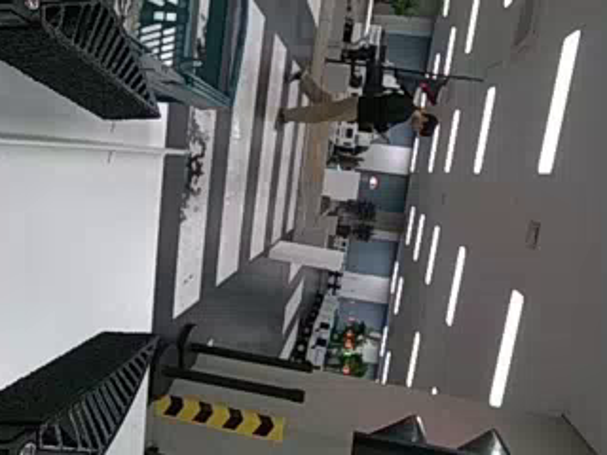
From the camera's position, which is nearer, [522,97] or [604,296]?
[604,296]

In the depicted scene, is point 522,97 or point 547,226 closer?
point 547,226

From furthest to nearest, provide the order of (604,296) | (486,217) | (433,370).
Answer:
(433,370) > (486,217) > (604,296)

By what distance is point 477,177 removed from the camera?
6.157m

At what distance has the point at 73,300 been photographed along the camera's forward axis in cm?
49.1

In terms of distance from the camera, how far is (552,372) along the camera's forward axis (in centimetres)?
312.4

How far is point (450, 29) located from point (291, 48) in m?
7.559

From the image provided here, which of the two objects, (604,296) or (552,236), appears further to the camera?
(552,236)

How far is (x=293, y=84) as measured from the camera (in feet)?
16.366

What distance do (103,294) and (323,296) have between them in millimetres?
13256

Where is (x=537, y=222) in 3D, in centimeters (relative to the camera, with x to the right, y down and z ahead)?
(218.4, -4.4, 380.5)

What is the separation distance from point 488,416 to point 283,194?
347.6 cm

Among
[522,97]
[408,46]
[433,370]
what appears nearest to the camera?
[522,97]

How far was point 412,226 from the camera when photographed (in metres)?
12.272

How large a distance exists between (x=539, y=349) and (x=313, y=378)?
191.3cm

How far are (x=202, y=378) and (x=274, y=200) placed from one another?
2.790 meters

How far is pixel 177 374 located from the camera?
2470mm

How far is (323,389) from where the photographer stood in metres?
2.907

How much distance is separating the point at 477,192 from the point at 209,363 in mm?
4660

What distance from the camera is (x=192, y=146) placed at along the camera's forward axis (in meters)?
2.472

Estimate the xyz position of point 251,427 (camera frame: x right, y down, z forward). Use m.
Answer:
(-0.306, 1.176, 2.410)

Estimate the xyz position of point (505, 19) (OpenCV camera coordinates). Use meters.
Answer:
(2.892, -2.980, 5.814)

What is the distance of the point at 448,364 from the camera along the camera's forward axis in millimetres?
6050
